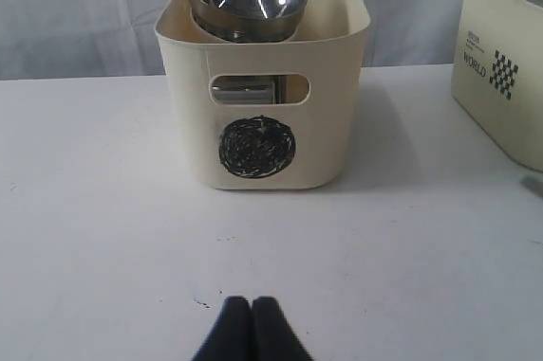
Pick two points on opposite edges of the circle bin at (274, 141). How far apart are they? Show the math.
Real span: about 15.7 cm
Edge pixels: (171, 94), (356, 94)
Span in pixels = 356 - 171 = 185 px
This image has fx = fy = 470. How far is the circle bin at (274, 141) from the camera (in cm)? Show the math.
Distance from the camera = focal length * real span / span in pixels = 470 * 15.7 / 185 = 39.9 cm
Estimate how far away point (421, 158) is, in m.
0.48
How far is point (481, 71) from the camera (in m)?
0.50
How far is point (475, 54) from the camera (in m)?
0.51
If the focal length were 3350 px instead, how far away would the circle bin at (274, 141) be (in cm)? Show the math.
Distance from the camera = focal length * real span / span in pixels = 3350 * 15.7 / 185 = 284.3 cm
